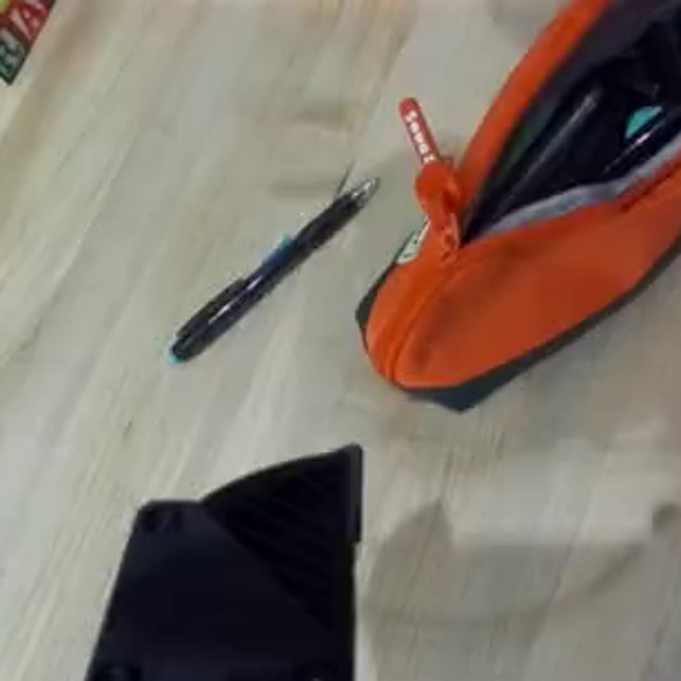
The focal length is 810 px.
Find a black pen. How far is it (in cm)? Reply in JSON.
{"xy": [238, 298], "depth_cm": 43.4}
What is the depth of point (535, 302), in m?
0.341
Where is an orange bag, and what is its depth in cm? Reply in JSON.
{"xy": [493, 291], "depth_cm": 33.1}
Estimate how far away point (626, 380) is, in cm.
38.6
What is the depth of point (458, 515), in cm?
38.7
